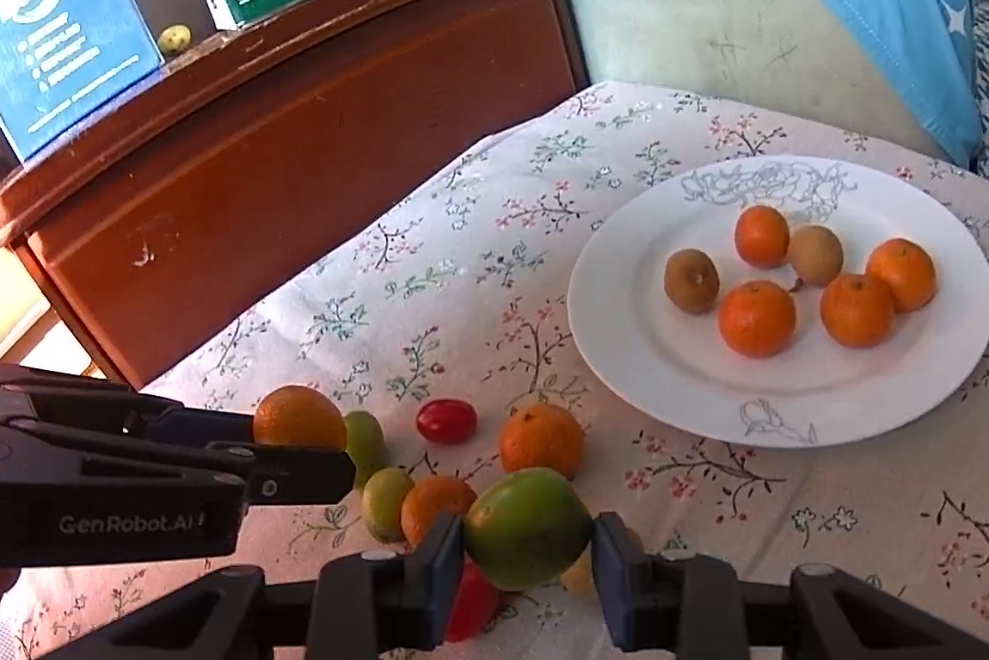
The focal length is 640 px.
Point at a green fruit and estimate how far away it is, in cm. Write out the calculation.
Pixel: (526, 529)
Edges: (478, 565), (575, 494)
Size in pixels = √((575 - 478)² + (565 - 494)²) = 120 px
Actual size ≈ 2.6 cm
Distance = focal length × actual size / size in pixels = 640 × 2.6 / 120 = 13.9 cm
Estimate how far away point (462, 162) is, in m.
0.47
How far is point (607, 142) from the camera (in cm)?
43.1
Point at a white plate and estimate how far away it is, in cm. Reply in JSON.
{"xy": [823, 393], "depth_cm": 23.0}
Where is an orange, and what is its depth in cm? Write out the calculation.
Pixel: (756, 320)
Edges: (756, 281), (756, 357)
Size in pixels = 357 - 281 = 76 px
Actual size ≈ 3.1 cm
Distance = focal length × actual size / size in pixels = 640 × 3.1 / 76 = 26.1 cm
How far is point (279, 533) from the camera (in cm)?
26.8
